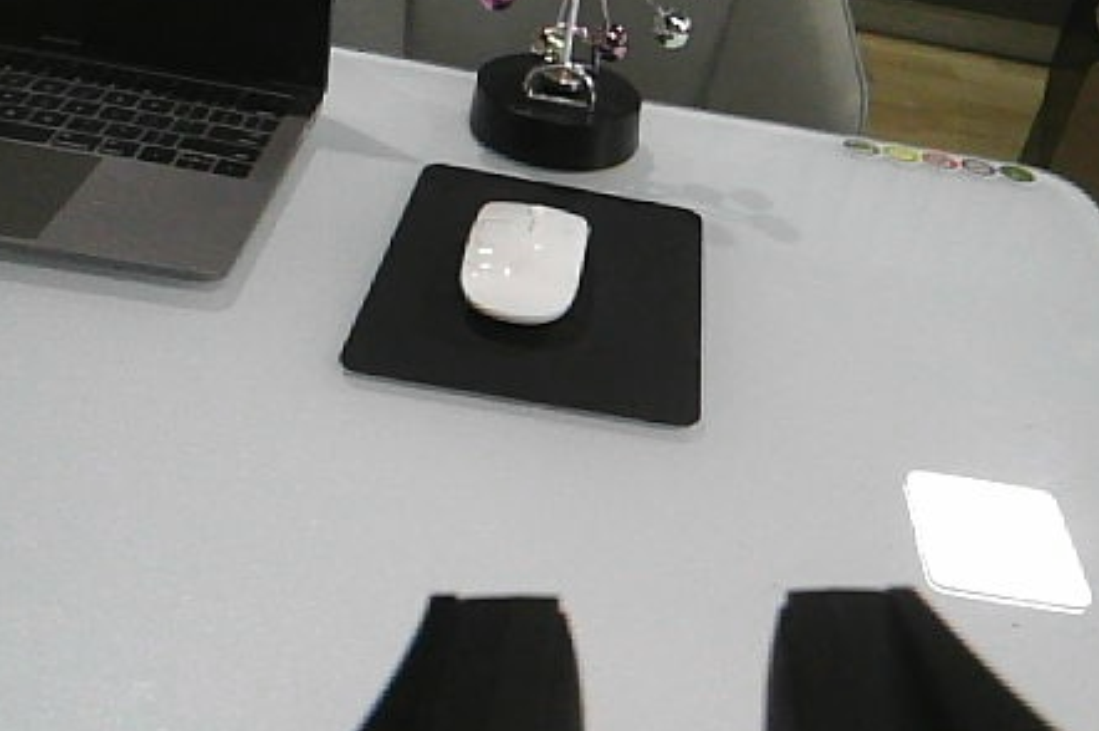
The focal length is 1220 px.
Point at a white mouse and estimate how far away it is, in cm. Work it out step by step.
Position in the image: (523, 257)
Edge pixels: (466, 251), (581, 274)
Span in the image = sqrt((581 - 466)**2 + (274 - 251)**2) = 117 px
Physical span ~ 5.7 cm
Distance = focal length * physical span / span in the image = 1220 * 5.7 / 117 = 59.4 cm
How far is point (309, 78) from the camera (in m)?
0.735
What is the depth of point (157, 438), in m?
0.485
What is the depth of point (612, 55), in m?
0.753
